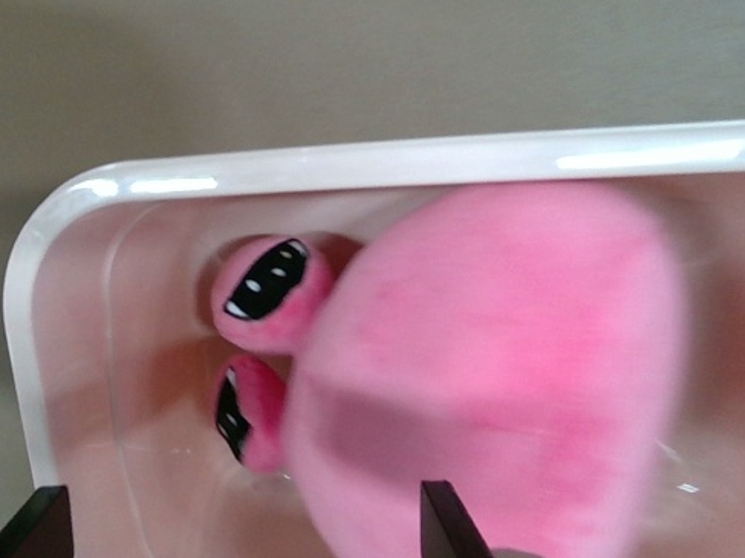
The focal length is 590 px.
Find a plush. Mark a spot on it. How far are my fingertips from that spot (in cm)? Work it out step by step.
Where the fingertips would meet: pixel (247, 494), depth ≈ 16.4 cm
Plush: pixel (494, 349), depth ≈ 20.1 cm
Forward = object depth - fingertip depth = 20.1 - 16.4 = 3.7 cm
Right of the fingertips ≈ 8.2 cm
Down from the fingertips ≈ -3.6 cm
Distance = √(forward² + right² + down²) = √(3.7² + 8.2² + (-3.6)²) = 9.7 cm
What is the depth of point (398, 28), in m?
0.295
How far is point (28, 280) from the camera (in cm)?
21.8
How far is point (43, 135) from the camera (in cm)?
35.0
